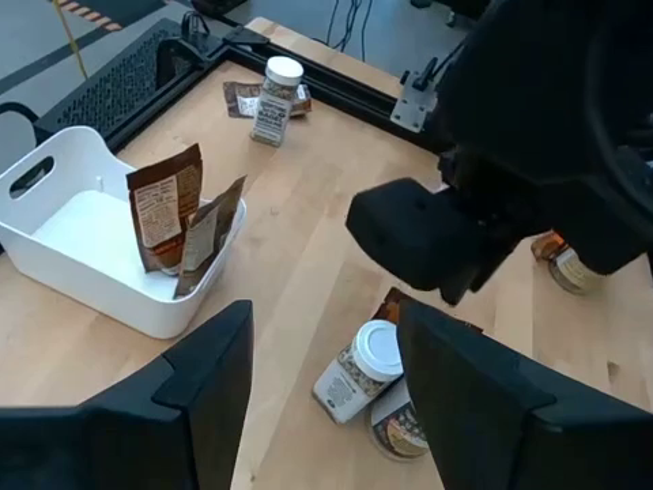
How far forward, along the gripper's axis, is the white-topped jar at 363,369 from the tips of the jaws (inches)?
6.8 inches
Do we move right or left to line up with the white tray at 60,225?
Left
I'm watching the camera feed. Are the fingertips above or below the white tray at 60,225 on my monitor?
Below
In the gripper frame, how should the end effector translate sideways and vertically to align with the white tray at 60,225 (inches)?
9.3 inches left; 2.9 inches down
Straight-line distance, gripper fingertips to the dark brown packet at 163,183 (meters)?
0.279 meters
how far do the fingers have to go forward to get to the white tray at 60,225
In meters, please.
0.326 meters
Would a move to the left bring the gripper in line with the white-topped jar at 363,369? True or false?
False
